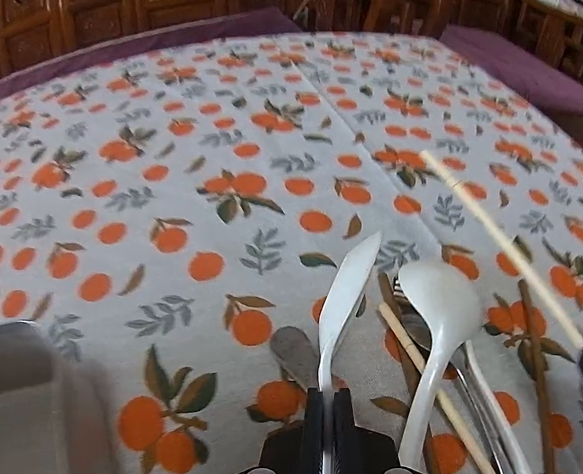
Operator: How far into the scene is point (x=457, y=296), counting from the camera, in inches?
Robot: 7.3 in
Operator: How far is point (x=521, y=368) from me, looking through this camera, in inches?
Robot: 7.2 in
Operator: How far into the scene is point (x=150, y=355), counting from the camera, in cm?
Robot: 18.8 cm
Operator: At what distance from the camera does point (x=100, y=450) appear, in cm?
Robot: 13.7 cm
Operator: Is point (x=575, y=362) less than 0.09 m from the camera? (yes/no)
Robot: no
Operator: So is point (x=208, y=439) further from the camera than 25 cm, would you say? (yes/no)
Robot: no
